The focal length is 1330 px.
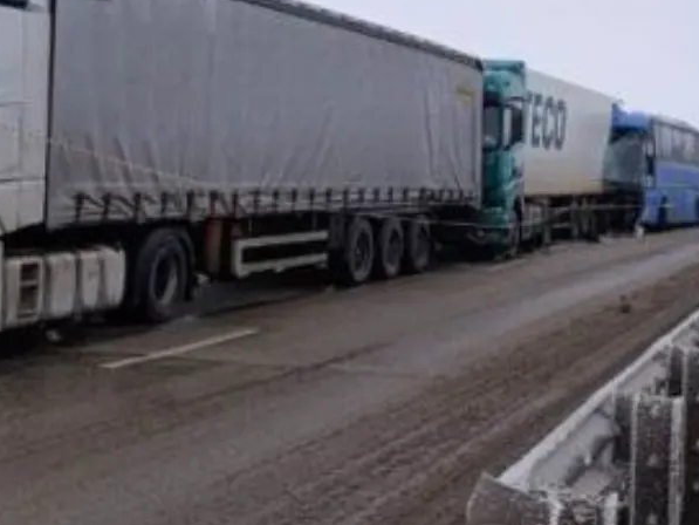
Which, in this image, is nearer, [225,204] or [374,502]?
[374,502]

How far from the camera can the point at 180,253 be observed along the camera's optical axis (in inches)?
599

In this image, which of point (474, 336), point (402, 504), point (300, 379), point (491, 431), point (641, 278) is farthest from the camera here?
point (641, 278)

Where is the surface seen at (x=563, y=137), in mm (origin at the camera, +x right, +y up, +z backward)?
(5389, 3130, -32968)

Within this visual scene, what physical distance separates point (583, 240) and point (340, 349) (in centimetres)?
2388

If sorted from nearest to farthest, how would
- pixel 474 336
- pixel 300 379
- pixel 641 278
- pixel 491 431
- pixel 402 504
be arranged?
pixel 402 504, pixel 491 431, pixel 300 379, pixel 474 336, pixel 641 278

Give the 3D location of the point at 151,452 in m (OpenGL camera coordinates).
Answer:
(-1.19, -1.16, -8.25)

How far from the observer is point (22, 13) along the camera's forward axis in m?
11.9

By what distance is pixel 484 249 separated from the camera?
27403 millimetres

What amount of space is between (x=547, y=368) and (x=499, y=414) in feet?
7.65

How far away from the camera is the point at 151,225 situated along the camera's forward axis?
14729 millimetres

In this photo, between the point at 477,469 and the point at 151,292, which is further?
the point at 151,292

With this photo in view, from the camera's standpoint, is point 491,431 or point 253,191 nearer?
point 491,431

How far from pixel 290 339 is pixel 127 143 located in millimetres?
2559

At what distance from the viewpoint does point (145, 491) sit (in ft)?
24.0

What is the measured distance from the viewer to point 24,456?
8138mm

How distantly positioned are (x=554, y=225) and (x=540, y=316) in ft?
57.7

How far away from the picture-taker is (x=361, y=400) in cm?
1010

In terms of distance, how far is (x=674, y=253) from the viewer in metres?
30.2

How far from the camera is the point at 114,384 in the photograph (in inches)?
423

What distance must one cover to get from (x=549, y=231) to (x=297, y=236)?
1563 cm

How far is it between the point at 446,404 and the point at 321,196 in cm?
878

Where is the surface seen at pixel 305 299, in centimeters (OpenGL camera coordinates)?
(-58, -50, -1811)
